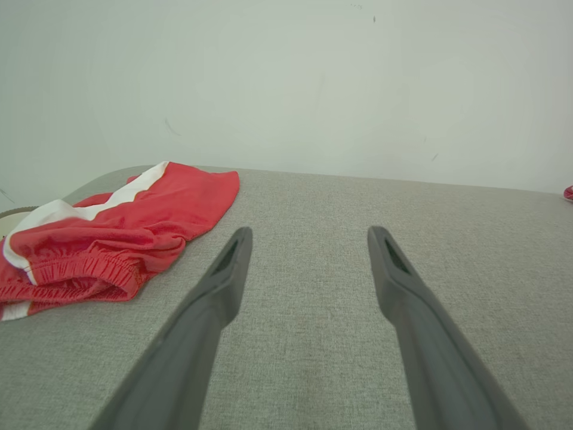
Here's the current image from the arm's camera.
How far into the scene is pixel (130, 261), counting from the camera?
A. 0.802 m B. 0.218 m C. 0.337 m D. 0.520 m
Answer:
B
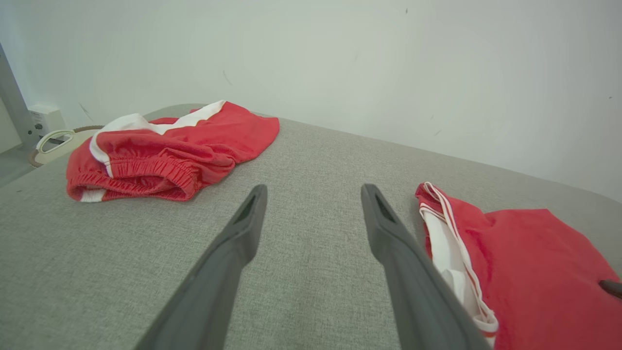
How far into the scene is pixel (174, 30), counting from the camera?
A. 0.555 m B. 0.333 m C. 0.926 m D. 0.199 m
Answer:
A
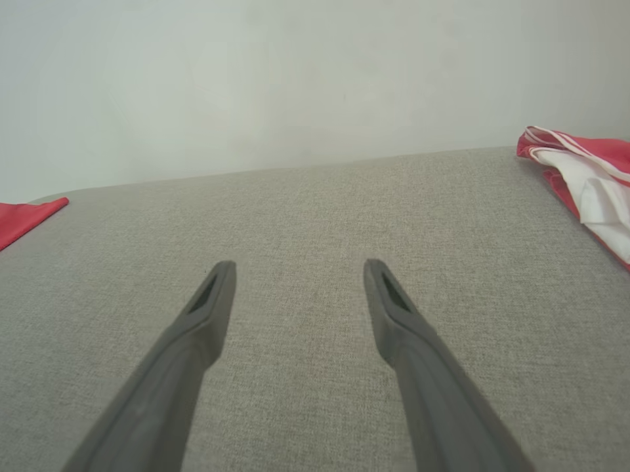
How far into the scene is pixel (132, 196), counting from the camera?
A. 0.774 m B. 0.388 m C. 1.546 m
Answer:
B
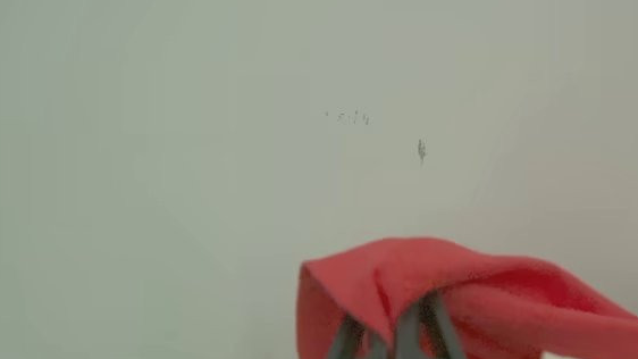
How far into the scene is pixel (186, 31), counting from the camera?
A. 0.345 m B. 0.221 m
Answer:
B
